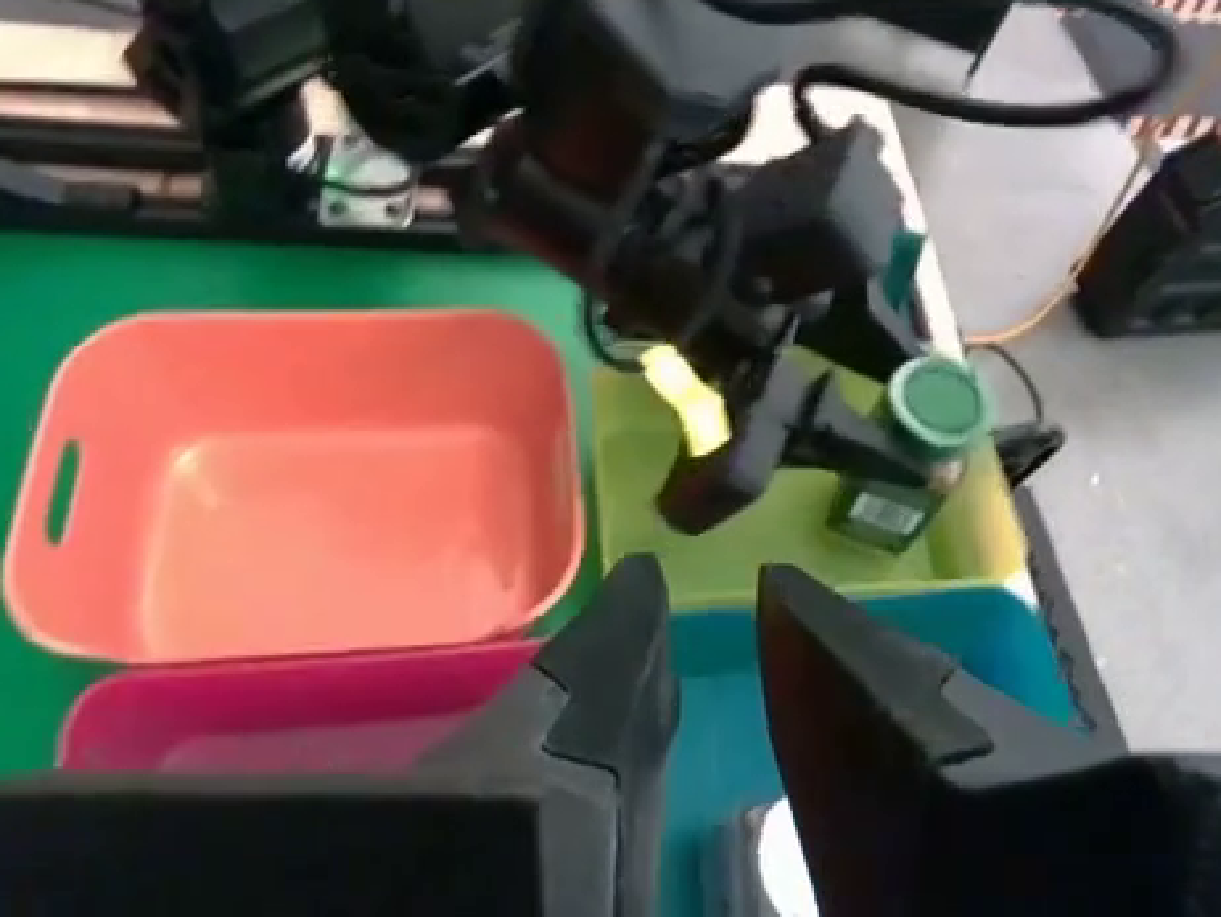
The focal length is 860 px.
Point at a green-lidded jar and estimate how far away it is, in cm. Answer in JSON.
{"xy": [931, 413], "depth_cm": 35.3}
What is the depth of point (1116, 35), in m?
2.378
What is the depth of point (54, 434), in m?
0.331
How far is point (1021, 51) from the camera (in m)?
2.279
